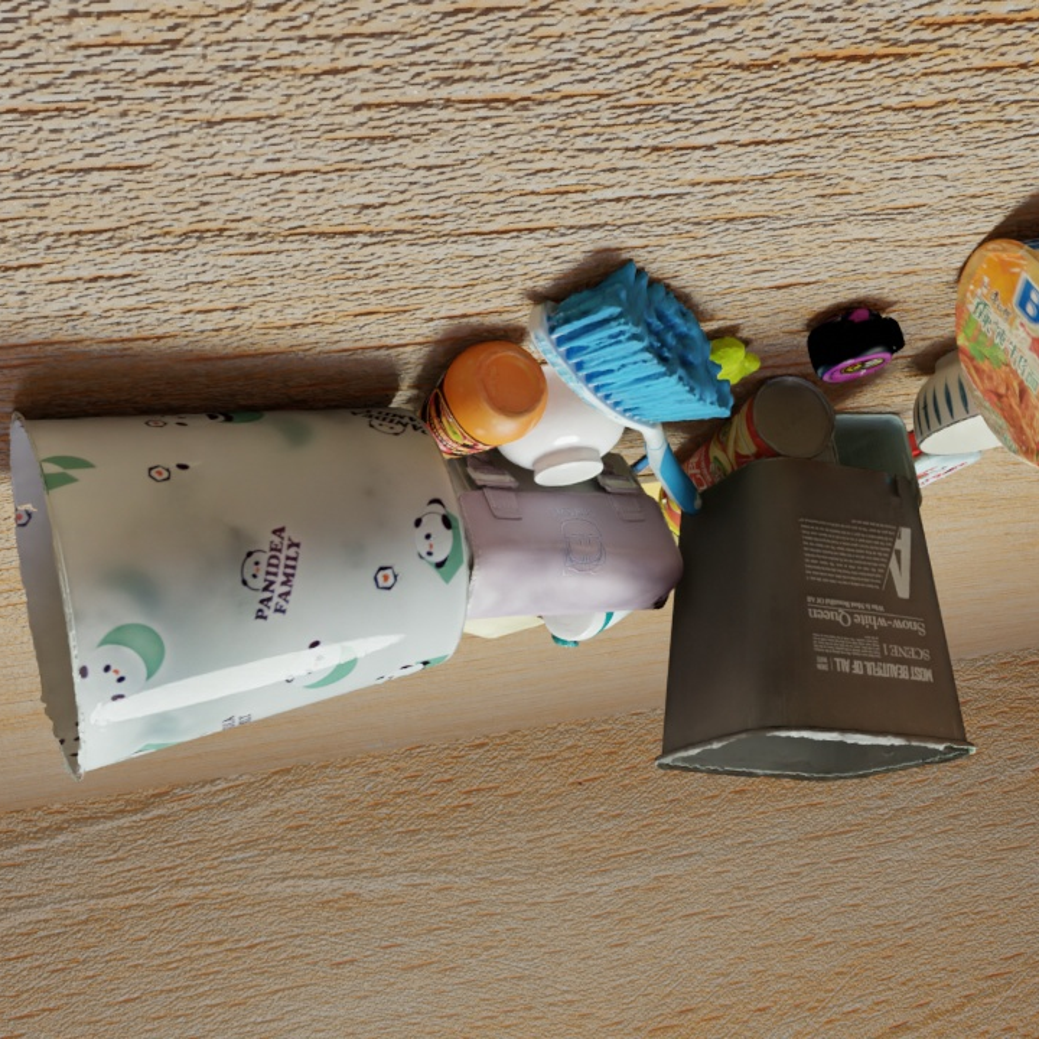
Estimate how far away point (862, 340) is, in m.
0.90
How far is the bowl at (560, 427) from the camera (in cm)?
95.0
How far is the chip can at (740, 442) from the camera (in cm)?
110.3
